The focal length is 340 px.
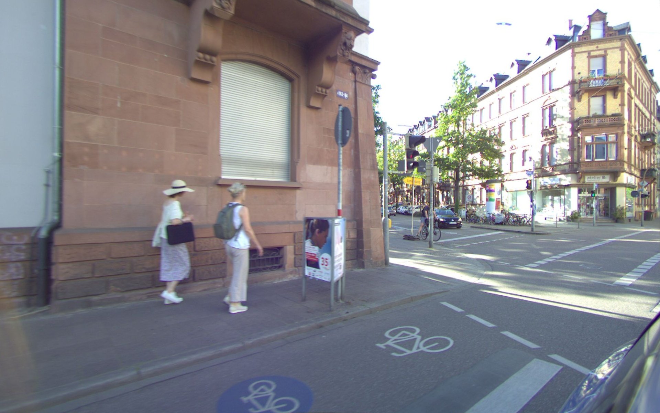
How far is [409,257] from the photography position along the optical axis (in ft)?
31.2

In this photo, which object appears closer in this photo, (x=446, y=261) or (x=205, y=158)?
(x=205, y=158)

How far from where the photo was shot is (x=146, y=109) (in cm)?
522

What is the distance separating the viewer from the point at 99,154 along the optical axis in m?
4.83

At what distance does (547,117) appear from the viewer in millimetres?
35912

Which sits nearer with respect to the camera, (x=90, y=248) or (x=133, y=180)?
(x=90, y=248)

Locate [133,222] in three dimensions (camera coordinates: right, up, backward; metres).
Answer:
(-2.88, -0.28, -5.11)

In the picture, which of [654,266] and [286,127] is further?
[654,266]

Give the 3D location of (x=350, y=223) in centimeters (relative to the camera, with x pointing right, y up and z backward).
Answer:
(58, -48, -789)

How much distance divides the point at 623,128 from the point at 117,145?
3881 cm

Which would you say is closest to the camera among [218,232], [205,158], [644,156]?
[218,232]

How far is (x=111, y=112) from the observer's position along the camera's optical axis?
492 cm

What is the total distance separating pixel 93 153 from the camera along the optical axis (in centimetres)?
480

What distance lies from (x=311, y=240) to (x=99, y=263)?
2.97m

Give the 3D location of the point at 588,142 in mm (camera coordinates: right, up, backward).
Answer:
(23879, 5262, -30974)

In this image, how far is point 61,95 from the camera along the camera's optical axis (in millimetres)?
4676

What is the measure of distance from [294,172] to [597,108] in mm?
36551

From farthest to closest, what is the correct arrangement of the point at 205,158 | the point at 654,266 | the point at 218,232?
the point at 654,266 → the point at 205,158 → the point at 218,232

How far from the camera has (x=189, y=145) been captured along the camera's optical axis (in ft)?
18.5

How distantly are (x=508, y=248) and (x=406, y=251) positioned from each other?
4.28m

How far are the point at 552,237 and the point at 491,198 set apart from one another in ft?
64.2

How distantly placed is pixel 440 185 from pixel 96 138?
61.9 meters

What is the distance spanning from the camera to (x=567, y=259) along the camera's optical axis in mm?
9700
